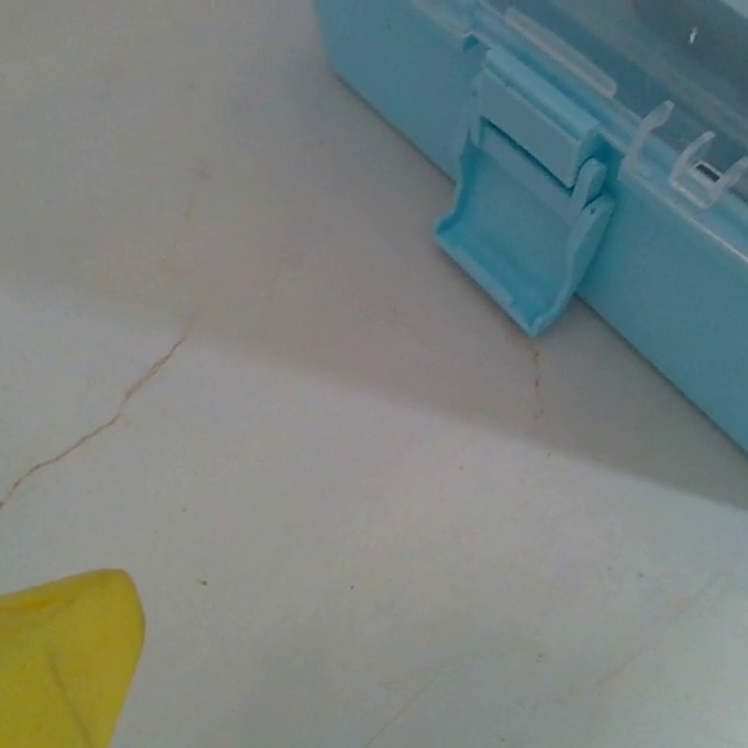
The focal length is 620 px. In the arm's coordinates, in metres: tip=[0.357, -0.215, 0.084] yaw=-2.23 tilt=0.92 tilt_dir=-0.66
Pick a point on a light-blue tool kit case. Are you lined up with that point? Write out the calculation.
Light-blue tool kit case: at (655, 159)
Spot straight below the gripper: (448, 632)
Gap right in the image ≈ 0.050 m
Gap up in the image ≈ 0.094 m
Image right, in the arm's axes = (cos(yaw), sin(yaw)) = (cos(-2.23), sin(-2.23)) = (-0.612, -0.790)
Image up, in the arm's axes = (-sin(yaw), cos(yaw)) = (0.790, -0.612)
Move = gap right × image right + gap up × image up = 0.050 × (-0.612, -0.790) + 0.094 × (0.790, -0.612) = (0.044, -0.097) m
Target = tip + move = (0.357, -0.215) + (0.044, -0.097) = (0.401, -0.312) m
Length of the move = √(0.044² + (-0.097)²) = 0.107 m
Lined up (within 0.02 m)? 0.107 ≥ 0.02, so no
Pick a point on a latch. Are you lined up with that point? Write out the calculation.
Latch: at (522, 229)
Spot straight below the gripper: (448, 632)
Gap right in the image ≈ 0.024 m
Gap up in the image ≈ 0.106 m
Image right, in the arm's axes = (cos(yaw), sin(yaw)) = (cos(-2.23), sin(-2.23)) = (-0.612, -0.790)
Image up, in the arm's axes = (-sin(yaw), cos(yaw)) = (0.790, -0.612)
Move = gap right × image right + gap up × image up = 0.024 × (-0.612, -0.790) + 0.106 × (0.790, -0.612) = (0.069, -0.084) m
Target = tip + move = (0.357, -0.215) + (0.069, -0.084) = (0.426, -0.299) m
Length of the move = √(0.069² + (-0.084)²) = 0.109 m
Lined up (within 0.02 m)? 0.109 ≥ 0.02, so no
